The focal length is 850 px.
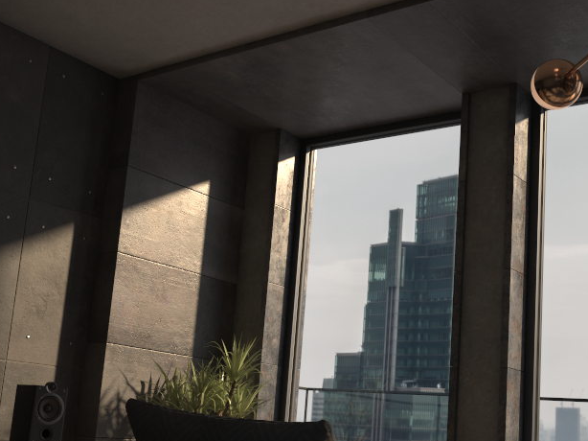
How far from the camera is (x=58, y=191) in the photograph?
551 cm

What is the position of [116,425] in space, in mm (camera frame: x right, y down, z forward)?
(-1154, 1328, 5442)

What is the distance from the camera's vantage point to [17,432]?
15.5ft

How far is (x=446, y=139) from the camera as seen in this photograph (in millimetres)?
5972

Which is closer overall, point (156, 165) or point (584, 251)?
point (584, 251)

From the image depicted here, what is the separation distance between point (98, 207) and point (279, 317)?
5.17ft

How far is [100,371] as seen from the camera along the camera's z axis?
17.8 feet

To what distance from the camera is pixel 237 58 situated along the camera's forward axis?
5414 mm

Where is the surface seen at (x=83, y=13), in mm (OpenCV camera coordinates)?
(-1241, -1215, 5103)

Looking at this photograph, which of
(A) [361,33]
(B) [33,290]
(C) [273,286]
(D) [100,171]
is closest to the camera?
(A) [361,33]

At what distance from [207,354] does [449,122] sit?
2.41m

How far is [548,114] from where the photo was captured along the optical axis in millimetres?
5544

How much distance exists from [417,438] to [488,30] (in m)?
2.64

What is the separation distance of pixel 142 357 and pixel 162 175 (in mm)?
1271

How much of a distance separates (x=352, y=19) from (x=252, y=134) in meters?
2.10

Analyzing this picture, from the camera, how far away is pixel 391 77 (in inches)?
216

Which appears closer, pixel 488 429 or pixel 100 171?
pixel 488 429

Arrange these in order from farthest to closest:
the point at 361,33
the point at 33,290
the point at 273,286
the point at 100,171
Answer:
the point at 273,286, the point at 100,171, the point at 33,290, the point at 361,33

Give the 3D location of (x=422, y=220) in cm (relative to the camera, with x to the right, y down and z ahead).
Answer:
(90, 0, 593)

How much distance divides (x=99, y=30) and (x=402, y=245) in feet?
8.13

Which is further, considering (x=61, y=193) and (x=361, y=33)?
(x=61, y=193)

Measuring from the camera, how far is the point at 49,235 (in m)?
5.41

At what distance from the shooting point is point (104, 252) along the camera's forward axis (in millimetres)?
5669
